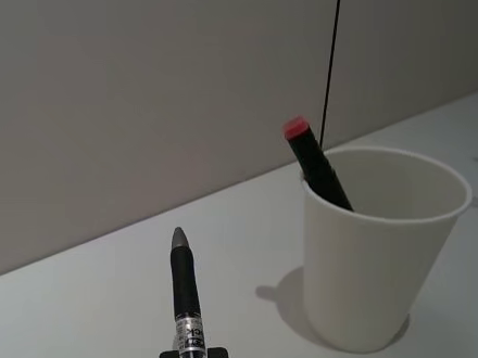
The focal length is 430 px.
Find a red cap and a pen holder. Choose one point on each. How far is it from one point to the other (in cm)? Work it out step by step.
Red cap: pixel (296, 128), depth ~ 22.3 cm
Pen holder: pixel (377, 246), depth ~ 21.9 cm
Offset across the image ~ 7.4 cm
Depth offset = 22.3 - 21.9 = 0.4 cm
Total distance = sqrt(offset across the image**2 + depth offset**2) = sqrt(7.4**2 + 0.4**2) = 7.4 cm
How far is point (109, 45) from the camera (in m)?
0.329
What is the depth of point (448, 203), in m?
0.234
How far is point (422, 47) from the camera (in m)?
0.559
